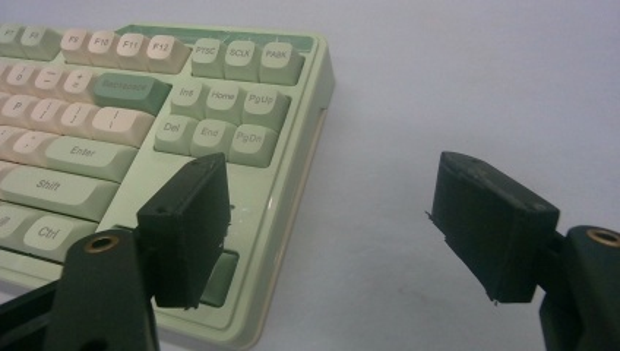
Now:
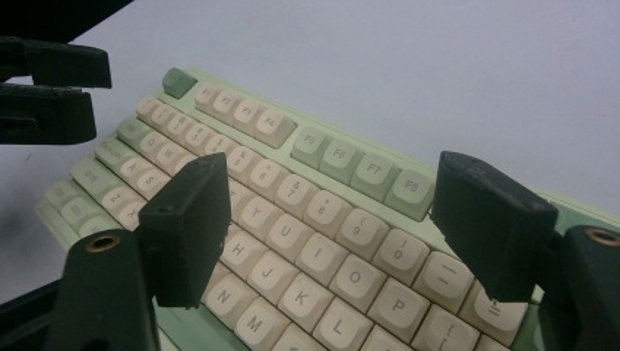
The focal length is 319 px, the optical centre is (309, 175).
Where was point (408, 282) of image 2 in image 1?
[28, 93]
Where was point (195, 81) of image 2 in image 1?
out of view
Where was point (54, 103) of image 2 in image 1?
moved
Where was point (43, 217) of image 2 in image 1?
out of view
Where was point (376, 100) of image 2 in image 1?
[74, 16]
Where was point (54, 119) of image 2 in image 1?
moved
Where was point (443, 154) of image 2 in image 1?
on the gripper
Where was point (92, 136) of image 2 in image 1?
moved
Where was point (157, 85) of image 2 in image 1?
out of view
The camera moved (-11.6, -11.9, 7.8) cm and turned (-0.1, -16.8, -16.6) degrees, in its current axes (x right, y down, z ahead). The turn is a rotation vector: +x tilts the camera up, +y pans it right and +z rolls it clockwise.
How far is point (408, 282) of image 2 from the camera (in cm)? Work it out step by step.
Same point in image 1: (28, 93)
Lens distortion: small
Corrected for the turn = (28, 93) rotated by (0.1, 16.8, 16.6) degrees = (189, 54)
Disparity in y = 54 - 282 = -228 px
Pixels from centre = 54 - 175 = -121 px
Depth = (focal length × move down - pixels from centre × move ahead) / disparity = (319 × (-11.9) - (-121) × 7.8) / (-228) = (-3796.1 - (-943.8)) / (-228) = -2852.3 / (-228) = 12.5 cm
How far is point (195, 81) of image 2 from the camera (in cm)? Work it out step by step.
Same point in image 1: out of view, so can't triangulate
Estimated depth ≈ 22.9 cm
